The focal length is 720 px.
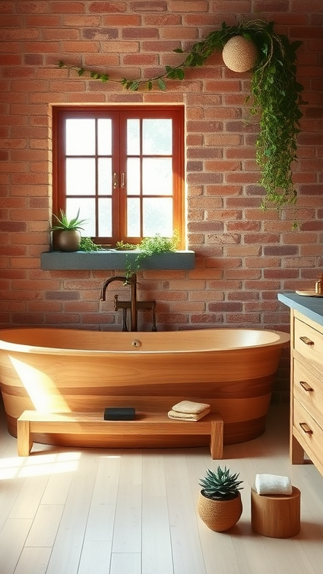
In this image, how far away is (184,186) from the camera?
16.5ft

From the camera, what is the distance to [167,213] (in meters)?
5.10

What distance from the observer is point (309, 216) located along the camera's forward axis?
490 centimetres

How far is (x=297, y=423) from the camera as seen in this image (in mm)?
3700

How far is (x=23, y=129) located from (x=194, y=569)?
3.20m

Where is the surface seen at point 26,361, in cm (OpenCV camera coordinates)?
(-77, 42, 408)

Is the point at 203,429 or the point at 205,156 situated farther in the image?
the point at 205,156

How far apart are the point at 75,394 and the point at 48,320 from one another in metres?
0.99

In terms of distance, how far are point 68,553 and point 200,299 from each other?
95.3 inches

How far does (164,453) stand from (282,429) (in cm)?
86

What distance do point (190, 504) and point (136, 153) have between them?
8.62 feet

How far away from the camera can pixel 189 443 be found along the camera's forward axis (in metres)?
4.09

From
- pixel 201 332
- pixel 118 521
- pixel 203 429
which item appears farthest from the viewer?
pixel 201 332

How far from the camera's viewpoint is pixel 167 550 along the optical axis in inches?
110

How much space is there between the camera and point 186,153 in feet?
15.9

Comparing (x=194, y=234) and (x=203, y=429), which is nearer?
(x=203, y=429)

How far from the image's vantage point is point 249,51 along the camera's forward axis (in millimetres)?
4560

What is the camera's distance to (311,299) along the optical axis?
11.7 ft

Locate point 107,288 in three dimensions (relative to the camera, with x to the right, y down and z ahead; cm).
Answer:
(-37, 1, 492)

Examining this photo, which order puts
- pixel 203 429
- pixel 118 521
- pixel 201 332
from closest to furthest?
pixel 118 521, pixel 203 429, pixel 201 332

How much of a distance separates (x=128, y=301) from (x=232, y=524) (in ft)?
7.06

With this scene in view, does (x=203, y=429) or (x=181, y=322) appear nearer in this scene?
(x=203, y=429)

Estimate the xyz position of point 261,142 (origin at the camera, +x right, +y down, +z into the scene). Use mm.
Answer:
(649, -942, 4694)
